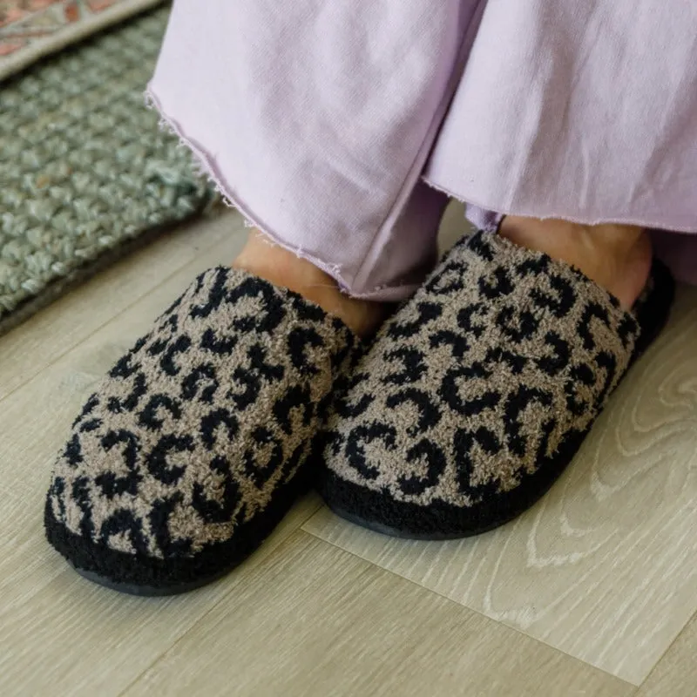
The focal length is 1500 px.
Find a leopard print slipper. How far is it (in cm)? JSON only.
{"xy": [481, 391], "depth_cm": 79.1}
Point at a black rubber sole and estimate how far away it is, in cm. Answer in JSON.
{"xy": [498, 504], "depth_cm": 78.1}
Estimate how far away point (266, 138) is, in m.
0.81
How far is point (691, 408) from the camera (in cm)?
86.1
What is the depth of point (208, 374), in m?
0.79
